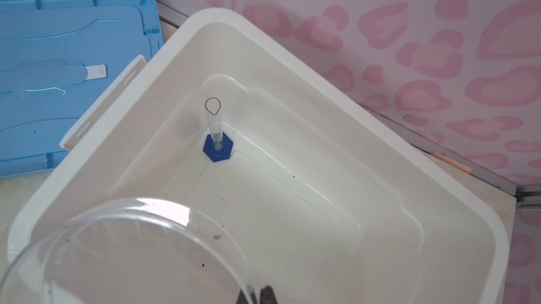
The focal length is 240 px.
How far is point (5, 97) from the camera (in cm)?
32.1
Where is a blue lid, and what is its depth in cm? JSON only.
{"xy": [17, 55], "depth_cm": 33.2}
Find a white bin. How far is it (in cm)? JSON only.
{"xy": [377, 248], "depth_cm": 31.6}
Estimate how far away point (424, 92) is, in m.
0.348
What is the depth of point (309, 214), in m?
0.357
